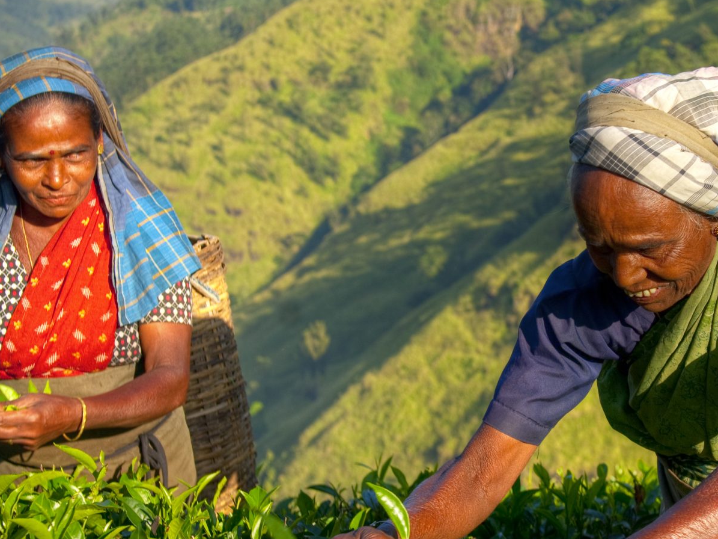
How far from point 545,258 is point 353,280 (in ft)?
72.9

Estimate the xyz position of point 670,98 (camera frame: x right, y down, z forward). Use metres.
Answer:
(0.52, -0.29, 1.73)

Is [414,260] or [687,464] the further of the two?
[414,260]

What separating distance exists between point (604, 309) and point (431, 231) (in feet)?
187

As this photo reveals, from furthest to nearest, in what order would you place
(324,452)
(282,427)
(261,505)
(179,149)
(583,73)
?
(179,149), (583,73), (282,427), (324,452), (261,505)

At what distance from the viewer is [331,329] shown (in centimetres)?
5983

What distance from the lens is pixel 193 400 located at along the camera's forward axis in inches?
125

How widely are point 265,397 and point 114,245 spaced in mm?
58163

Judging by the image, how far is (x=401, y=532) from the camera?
4.66 feet

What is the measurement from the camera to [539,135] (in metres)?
61.2

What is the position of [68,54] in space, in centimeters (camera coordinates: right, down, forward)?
(-68, -50, 250)

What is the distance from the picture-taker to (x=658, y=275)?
1.70 metres

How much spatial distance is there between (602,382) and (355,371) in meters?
48.5

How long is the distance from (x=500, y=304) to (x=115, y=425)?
4098 cm

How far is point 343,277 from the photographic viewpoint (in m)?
63.0

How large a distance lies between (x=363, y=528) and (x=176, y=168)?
79074 mm

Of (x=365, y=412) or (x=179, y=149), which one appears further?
(x=179, y=149)

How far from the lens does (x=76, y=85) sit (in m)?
2.46

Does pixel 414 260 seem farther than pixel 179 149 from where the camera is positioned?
No

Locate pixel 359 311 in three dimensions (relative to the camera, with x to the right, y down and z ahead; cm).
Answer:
(4, 236, 5965)

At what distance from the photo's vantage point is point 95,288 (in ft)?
8.57

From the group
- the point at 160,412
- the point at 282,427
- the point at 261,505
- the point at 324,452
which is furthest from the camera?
the point at 282,427

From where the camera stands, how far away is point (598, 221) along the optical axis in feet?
5.41
